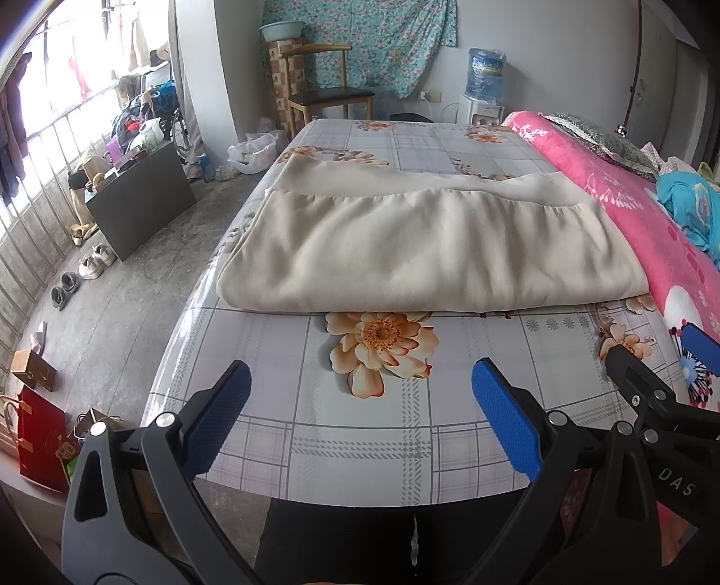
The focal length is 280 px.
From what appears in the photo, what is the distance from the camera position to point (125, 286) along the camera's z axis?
92.4 centimetres

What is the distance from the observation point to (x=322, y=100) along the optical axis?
1.147m

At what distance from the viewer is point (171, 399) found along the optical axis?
0.610 ft

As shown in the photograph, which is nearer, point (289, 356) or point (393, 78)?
point (289, 356)

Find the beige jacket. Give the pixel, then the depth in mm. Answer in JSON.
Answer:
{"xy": [428, 252], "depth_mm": 245}

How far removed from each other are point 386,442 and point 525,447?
0.129 meters

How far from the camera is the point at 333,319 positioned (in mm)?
238

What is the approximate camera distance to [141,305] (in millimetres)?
859

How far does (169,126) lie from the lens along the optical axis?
4.345ft

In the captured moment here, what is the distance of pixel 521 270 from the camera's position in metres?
0.233

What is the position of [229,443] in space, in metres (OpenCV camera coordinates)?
(-0.100, 0.117, 0.166)

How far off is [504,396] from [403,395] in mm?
123

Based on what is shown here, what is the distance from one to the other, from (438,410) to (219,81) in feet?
5.933

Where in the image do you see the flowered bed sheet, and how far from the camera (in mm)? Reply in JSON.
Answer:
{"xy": [360, 432], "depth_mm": 176}

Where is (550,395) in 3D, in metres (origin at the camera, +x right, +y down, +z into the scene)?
(0.159, 0.091, 0.181)

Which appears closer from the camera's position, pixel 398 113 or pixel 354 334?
pixel 354 334

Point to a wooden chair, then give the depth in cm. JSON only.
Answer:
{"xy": [329, 97], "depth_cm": 117.1}

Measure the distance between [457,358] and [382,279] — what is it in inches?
3.64

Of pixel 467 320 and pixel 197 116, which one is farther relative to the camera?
pixel 197 116

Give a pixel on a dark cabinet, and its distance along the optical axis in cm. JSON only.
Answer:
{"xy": [135, 203], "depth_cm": 97.3}

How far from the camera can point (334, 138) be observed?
0.541 metres
